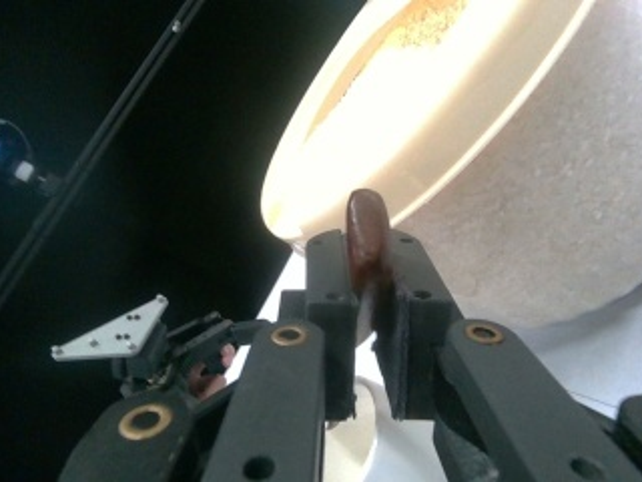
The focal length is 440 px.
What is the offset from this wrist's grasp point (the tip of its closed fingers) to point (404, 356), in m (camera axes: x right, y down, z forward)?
(0.006, 0.015, -0.034)

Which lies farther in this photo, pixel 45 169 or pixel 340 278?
pixel 45 169

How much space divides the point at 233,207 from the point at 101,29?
0.551 metres

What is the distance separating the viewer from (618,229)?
0.539 ft

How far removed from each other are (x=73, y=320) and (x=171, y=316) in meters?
0.233

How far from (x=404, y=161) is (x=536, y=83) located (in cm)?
4.3

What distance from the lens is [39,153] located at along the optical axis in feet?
3.381

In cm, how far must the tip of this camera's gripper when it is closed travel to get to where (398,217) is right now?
4.0

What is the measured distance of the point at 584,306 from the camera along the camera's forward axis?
7.54 inches

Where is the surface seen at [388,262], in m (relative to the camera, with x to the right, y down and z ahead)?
(0.013, 0.004, 0.088)

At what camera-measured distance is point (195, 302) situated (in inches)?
47.27

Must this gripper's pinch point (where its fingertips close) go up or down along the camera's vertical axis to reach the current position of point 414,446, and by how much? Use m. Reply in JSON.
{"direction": "down", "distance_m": 0.089}

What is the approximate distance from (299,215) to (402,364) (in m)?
0.103

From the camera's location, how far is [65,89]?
3.438 ft

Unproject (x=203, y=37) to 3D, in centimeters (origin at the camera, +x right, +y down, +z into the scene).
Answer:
(-31.9, -55.4, 118.0)

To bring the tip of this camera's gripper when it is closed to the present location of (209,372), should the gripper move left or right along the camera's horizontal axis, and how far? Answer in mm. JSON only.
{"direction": "left", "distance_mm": 112}

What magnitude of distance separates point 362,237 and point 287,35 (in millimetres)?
1336

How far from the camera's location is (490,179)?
148 millimetres

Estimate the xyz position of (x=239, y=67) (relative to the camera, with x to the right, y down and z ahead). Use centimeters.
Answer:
(-22.8, -48.8, 122.3)

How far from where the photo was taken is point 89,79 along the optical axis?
3.506 ft

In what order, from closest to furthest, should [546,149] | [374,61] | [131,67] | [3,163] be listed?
[546,149]
[374,61]
[3,163]
[131,67]

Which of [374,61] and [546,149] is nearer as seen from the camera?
[546,149]

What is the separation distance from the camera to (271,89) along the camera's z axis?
1.263 meters

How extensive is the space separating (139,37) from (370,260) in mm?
1250

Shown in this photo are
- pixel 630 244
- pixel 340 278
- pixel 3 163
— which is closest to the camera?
pixel 340 278

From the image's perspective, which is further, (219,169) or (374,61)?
(219,169)

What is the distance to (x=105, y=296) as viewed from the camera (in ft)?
3.602
